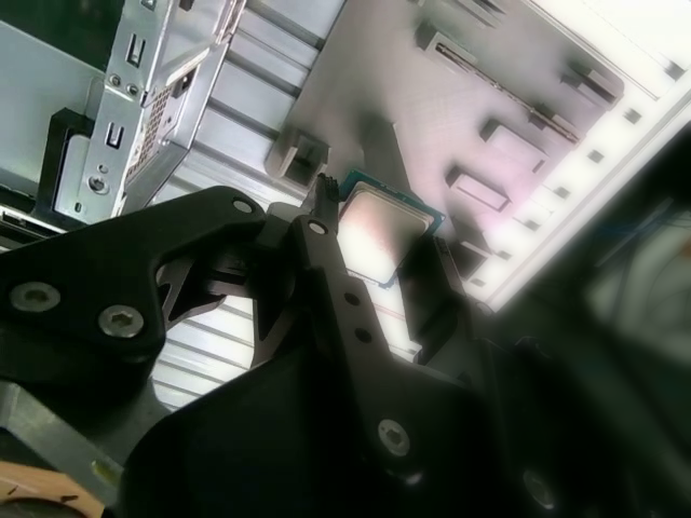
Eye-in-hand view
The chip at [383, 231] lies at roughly 15.0cm from the camera.
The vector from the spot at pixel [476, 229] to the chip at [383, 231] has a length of 27.6cm.
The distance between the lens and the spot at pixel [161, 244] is 8.5cm.
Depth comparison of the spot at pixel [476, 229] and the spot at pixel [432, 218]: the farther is the spot at pixel [476, 229].
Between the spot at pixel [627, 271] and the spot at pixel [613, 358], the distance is 26.2cm.
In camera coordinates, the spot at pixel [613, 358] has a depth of 114.8cm.
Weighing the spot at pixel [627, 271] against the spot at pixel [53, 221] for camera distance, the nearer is the spot at pixel [53, 221].
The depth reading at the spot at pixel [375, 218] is 14.7cm.
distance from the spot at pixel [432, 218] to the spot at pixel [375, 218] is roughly 2.0cm
